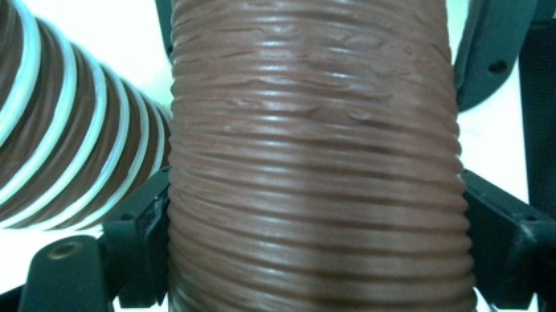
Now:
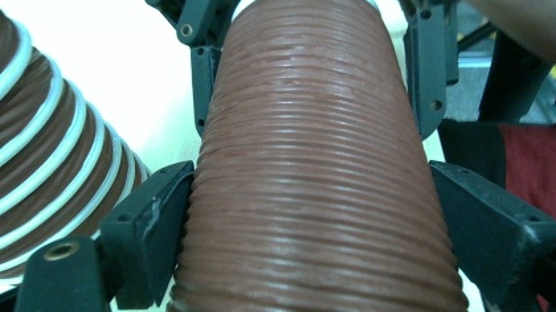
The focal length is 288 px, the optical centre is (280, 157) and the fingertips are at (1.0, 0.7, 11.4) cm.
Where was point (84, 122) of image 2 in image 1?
[39, 56]
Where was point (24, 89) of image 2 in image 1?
out of view
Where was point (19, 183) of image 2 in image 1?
out of view
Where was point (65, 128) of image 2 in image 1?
[14, 69]
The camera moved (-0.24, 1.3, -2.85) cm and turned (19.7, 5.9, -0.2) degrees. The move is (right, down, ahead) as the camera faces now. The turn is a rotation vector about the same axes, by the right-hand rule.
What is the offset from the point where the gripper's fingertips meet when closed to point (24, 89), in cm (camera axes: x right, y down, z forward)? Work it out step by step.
Same point in image 1: out of view, so can't triangulate
Depth ≈ 9.6 cm
Right of the camera = (x − centre x) × depth ÷ focal length = (24 − 280) × 9.6 ÷ 288 = -8.5 cm
Down from the camera = (y − centre y) × depth ÷ focal length = (89 − 157) × 9.6 ÷ 288 = -2.3 cm
From the fingertips = (right, down, depth) − fingertips = (-8.5, -2.3, 9.6) − (1.0, 0.7, 11.4) = (-9.5, -3.0, -1.8) cm
Would the fingertips close on that exact spot? no
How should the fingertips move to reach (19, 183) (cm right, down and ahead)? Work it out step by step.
Same point in image 1: out of view, so can't triangulate
Depth ≈ 9.8 cm
Right of the camera = (x − centre x) × depth ÷ focal length = (19 − 280) × 9.8 ÷ 288 = -8.9 cm
Down from the camera = (y − centre y) × depth ÷ focal length = (183 − 157) × 9.8 ÷ 288 = 0.9 cm
From the fingertips = (right, down, depth) − fingertips = (-8.9, 0.9, 9.8) − (1.0, 0.7, 11.4) = (-9.9, 0.2, -1.6) cm
Would the fingertips close on that exact spot? no
